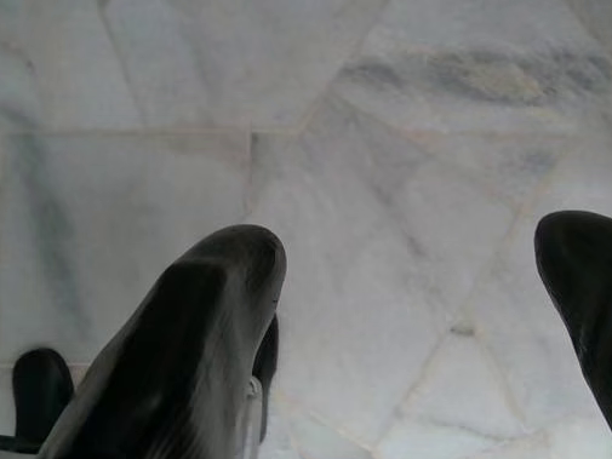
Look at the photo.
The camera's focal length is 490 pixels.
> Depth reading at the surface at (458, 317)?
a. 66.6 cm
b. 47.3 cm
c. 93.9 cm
a
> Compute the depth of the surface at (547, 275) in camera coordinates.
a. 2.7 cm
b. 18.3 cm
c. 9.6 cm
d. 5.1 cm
c
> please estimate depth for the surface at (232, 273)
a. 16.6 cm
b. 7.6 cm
b
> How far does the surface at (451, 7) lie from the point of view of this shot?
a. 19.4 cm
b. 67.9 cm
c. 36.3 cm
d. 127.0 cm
b
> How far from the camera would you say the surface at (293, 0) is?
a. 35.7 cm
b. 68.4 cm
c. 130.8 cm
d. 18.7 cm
b
